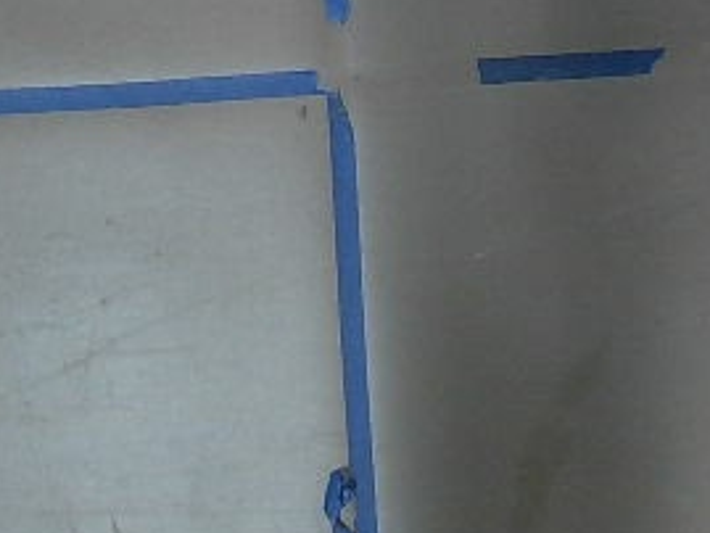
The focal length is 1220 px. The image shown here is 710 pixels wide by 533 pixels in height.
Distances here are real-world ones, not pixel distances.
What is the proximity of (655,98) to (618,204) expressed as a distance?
44 mm

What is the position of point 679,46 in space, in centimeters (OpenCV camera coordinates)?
(12.9, -8.7, 48.3)

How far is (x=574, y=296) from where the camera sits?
0.497 meters

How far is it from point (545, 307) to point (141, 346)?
0.166m

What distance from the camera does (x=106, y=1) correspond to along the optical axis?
0.484m

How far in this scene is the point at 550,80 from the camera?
0.485 metres

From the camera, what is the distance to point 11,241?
497mm

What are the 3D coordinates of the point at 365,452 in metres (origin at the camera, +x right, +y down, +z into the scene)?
(0.004, 0.077, 0.507)

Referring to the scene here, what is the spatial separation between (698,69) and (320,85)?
5.91 inches

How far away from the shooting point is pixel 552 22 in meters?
0.482

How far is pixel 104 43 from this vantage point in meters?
0.486

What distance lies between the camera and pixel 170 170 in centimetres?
49.2

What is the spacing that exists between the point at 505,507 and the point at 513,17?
201 mm

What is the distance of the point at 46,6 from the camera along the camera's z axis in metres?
0.484

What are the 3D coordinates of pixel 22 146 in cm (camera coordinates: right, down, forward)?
(-13.3, -4.8, 49.2)

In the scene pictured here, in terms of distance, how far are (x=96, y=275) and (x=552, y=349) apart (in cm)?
18.9

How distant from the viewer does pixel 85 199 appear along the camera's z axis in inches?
19.46

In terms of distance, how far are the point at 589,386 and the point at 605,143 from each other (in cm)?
10.0
